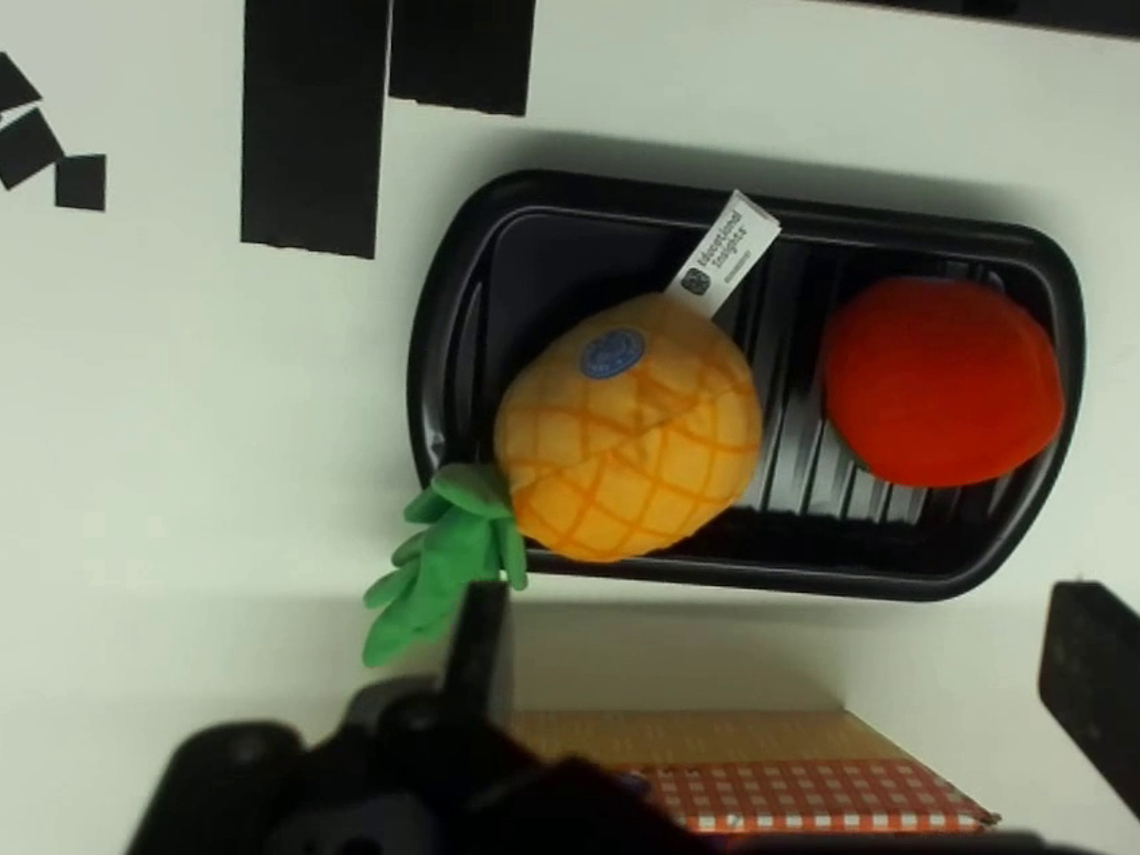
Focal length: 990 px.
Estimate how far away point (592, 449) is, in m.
0.331
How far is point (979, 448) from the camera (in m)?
0.339
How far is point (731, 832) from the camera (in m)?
0.361
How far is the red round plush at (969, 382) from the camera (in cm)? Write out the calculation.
True size ≈ 7.9 cm
Opposite edges: (823, 382), (1061, 382)
Size in the image = 1061 - 823 = 238 px
Distance from the camera = focal length * true size / size in the image = 990 * 7.9 / 238 = 32.9 cm
